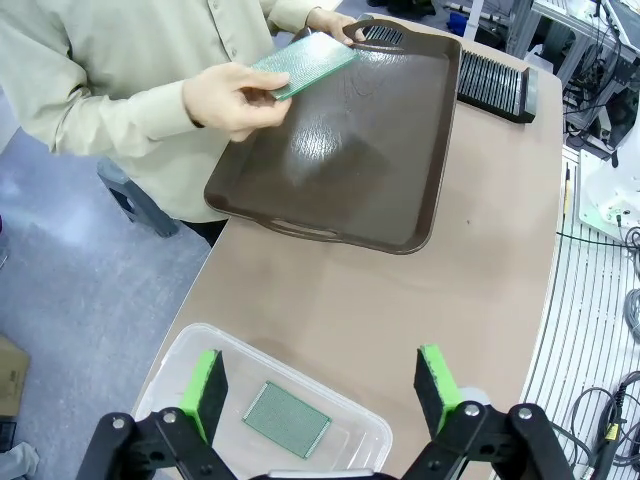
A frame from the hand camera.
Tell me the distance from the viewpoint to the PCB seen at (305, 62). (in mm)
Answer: As far as I can tell, the PCB seen at (305, 62) is 403 mm from the camera.
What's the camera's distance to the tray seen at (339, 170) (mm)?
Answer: The tray seen at (339, 170) is at a depth of 477 mm.
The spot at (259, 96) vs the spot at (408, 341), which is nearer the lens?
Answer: Of the spot at (259, 96) and the spot at (408, 341), the shallower in depth is the spot at (259, 96).
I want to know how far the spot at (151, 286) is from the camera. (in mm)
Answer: The depth of the spot at (151, 286) is 1515 mm.
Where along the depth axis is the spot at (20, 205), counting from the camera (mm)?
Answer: The spot at (20, 205) lies at roughly 1774 mm from the camera.
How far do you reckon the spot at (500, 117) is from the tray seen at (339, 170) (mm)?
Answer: The actual distance between the spot at (500, 117) and the tray seen at (339, 170) is close to 487 mm.
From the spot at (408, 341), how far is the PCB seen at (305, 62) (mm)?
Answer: Going straight from the spot at (408, 341) to the PCB seen at (305, 62) covers 435 mm.
